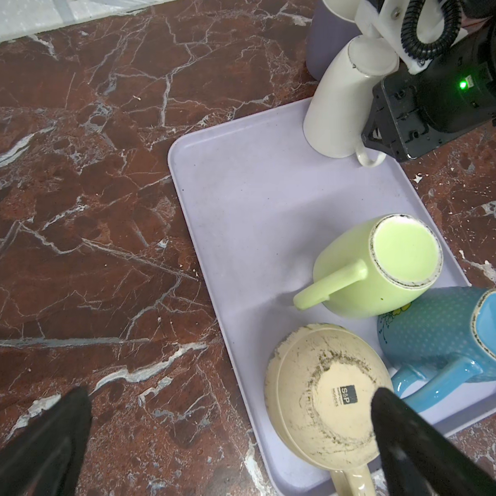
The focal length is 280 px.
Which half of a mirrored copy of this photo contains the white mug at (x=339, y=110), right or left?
left
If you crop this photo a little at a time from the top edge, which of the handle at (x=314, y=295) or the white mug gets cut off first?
the white mug
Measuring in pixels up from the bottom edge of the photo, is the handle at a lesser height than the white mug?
yes
